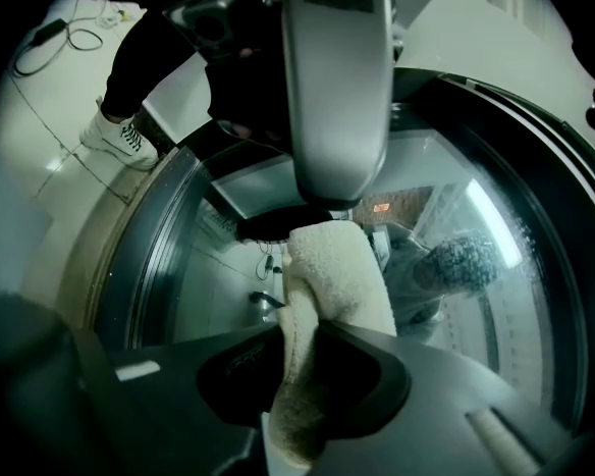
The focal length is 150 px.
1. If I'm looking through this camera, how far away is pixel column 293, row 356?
8 cm
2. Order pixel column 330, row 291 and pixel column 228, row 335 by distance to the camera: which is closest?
Pixel column 228, row 335
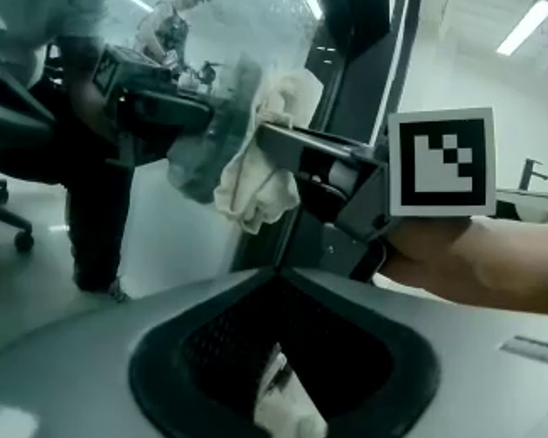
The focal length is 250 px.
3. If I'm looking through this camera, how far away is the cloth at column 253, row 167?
24 cm
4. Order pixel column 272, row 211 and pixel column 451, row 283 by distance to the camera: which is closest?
Pixel column 451, row 283
